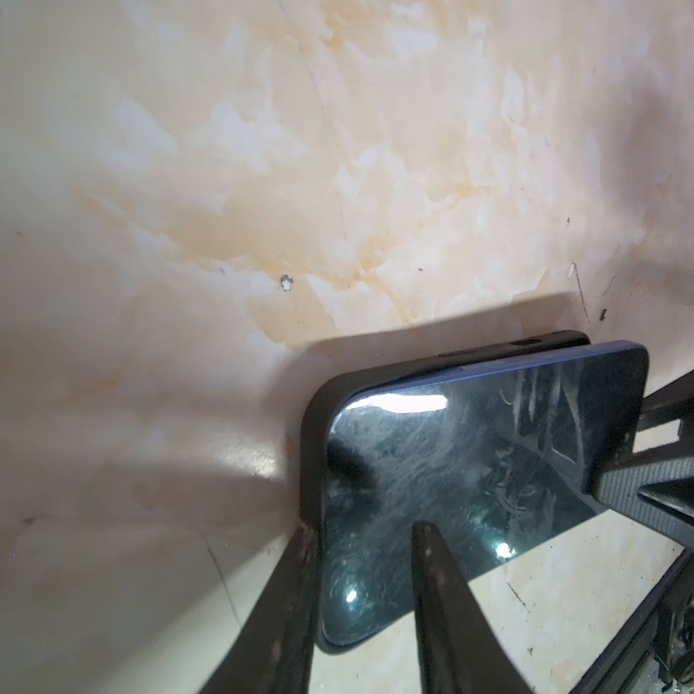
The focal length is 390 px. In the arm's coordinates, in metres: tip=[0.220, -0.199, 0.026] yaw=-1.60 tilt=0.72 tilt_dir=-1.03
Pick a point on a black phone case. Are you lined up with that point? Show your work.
Black phone case: at (312, 458)
Going straight down, the gripper lands at: (346, 542)
Offset right in the image ≈ -0.007 m
Offset up in the image ≈ 0.021 m
Image right, in the arm's axes = (cos(yaw), sin(yaw)) = (cos(-1.60), sin(-1.60)) = (-0.029, -1.000)
Image up, in the arm's axes = (-sin(yaw), cos(yaw)) = (1.000, -0.029)
Move = offset right * image right + offset up * image up = -0.007 * (-0.029, -1.000) + 0.021 * (1.000, -0.029) = (0.021, 0.006) m
Target = tip + move = (0.220, -0.199) + (0.021, 0.006) = (0.241, -0.193) m
Length of the move = sqrt(0.021^2 + 0.006^2) = 0.022 m
Lined up (within 0.02 m)? 0.022 >= 0.02, so no
